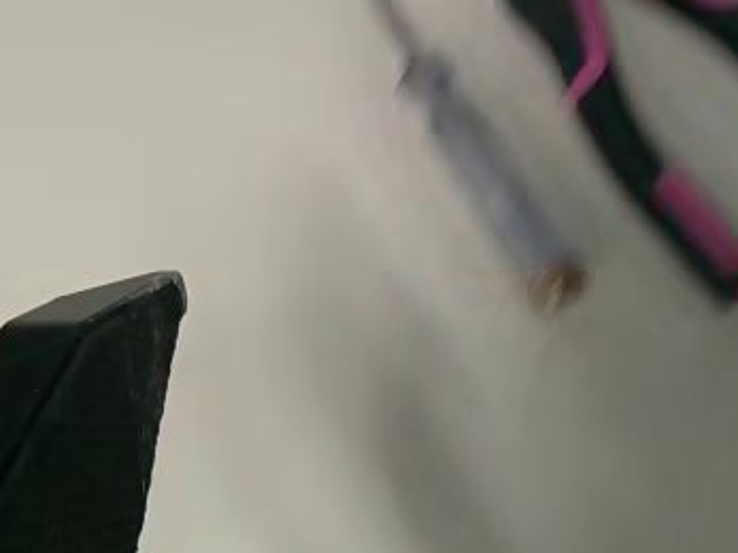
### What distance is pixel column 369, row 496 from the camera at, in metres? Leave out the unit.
0.172

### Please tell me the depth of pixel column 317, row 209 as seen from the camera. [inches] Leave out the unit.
7.7

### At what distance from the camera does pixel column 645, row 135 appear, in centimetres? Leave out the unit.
18.3

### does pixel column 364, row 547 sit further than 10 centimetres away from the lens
yes

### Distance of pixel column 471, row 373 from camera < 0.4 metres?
yes

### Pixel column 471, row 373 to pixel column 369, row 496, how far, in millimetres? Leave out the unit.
33

